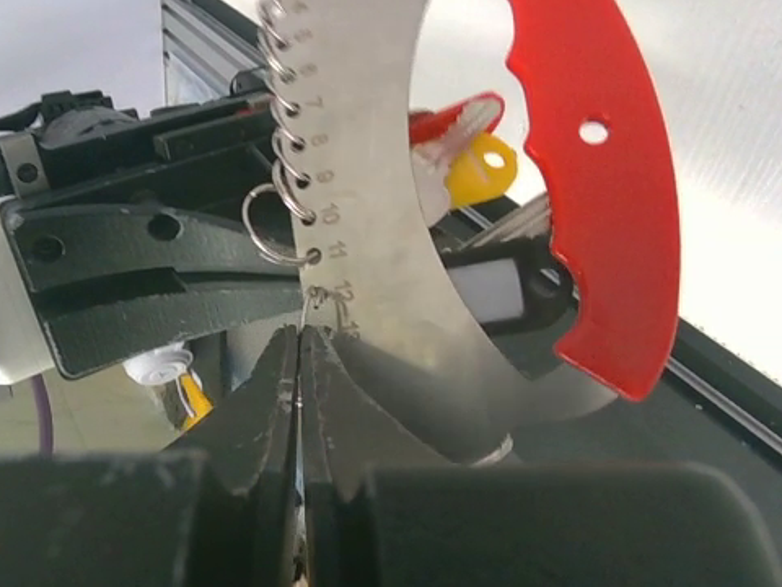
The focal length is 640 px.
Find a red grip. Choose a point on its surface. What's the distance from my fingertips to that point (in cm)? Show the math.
Where the fingertips would meet: at (300, 338), depth ≈ 14.9 cm
Red grip: at (574, 57), depth ≈ 15.5 cm
Forward = object depth - fingertip depth = 15.5 - 14.9 = 0.6 cm
Right of the fingertips ≈ 6.7 cm
Down from the fingertips ≈ -6.8 cm
Straight-line distance = √(forward² + right² + down²) = √(0.6² + 6.7² + (-6.8)²) = 9.6 cm
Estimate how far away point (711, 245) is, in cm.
29.8
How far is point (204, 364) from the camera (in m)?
0.944
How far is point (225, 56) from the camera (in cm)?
66.9
